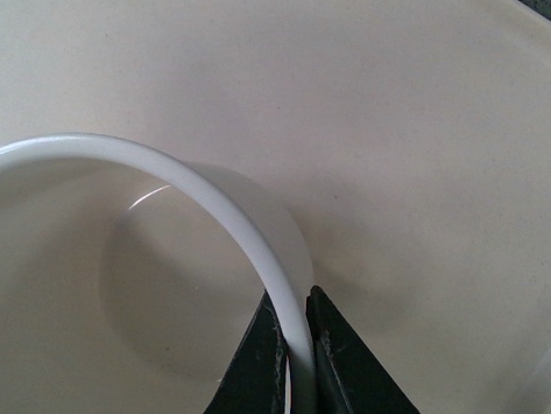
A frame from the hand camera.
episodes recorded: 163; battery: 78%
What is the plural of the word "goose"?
geese
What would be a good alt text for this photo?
Two dark gripper tips pinch the rim of a white cup over a pale surface.
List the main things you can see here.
white cup, dark gripper tips, pale surface
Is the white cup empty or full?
The cup looks empty.
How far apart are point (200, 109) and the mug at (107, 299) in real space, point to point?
Roughly 8 centimetres in a straight line.
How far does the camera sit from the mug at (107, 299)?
That's 18 centimetres.
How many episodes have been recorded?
163 episodes
